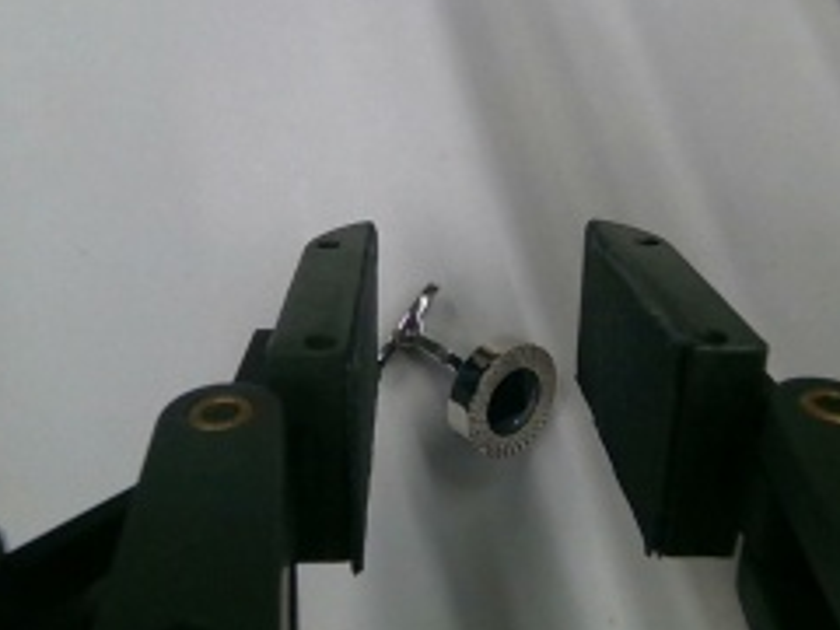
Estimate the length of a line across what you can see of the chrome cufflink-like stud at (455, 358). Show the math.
Real size ≈ 2.8 cm
Endpoints: (404, 320), (544, 425)
Size in the image = √((544 − 404)² + (425 − 320)²) = 175 px
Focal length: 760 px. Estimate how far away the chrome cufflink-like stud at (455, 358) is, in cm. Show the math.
Distance = focal length × real size / size in the image = 760 × 2.8 / 175 = 12.2 cm
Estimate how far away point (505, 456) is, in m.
0.121
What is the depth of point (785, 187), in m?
0.131
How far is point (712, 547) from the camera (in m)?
0.074
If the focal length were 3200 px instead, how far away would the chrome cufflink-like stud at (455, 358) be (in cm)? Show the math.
Distance = focal length × real size / size in the image = 3200 × 2.8 / 175 = 51.2 cm
